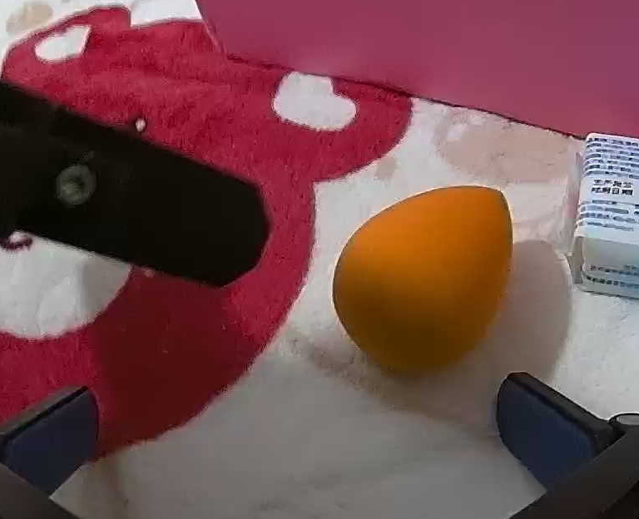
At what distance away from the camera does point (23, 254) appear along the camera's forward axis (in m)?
0.199

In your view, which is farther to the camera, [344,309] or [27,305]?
[27,305]

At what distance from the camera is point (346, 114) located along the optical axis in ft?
0.716

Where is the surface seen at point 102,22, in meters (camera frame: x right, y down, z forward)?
(-0.120, -0.132, 0.312)

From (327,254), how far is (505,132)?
0.246 feet

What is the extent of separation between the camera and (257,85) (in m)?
0.240

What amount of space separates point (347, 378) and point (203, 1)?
169 mm

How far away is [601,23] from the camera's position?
0.152 metres

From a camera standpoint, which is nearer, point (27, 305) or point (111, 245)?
point (111, 245)

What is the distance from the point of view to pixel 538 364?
0.474 ft

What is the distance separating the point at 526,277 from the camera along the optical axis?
0.531ft

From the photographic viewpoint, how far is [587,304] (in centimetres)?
15.2

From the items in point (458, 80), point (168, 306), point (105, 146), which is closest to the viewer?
point (105, 146)

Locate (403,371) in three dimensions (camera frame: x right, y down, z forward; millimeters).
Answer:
(21, 27, 148)

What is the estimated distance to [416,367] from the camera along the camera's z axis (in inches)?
5.71

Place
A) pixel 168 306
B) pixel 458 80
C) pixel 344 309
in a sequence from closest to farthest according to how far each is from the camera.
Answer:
pixel 344 309
pixel 168 306
pixel 458 80

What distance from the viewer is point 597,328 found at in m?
0.147

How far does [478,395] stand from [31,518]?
4.18 inches

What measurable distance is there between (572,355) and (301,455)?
0.231ft

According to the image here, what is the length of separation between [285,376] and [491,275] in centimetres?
5.7

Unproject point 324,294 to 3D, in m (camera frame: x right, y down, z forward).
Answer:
(0.001, 0.010, 0.171)

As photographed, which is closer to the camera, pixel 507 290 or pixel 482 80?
pixel 507 290

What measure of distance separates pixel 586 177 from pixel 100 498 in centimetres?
15.2
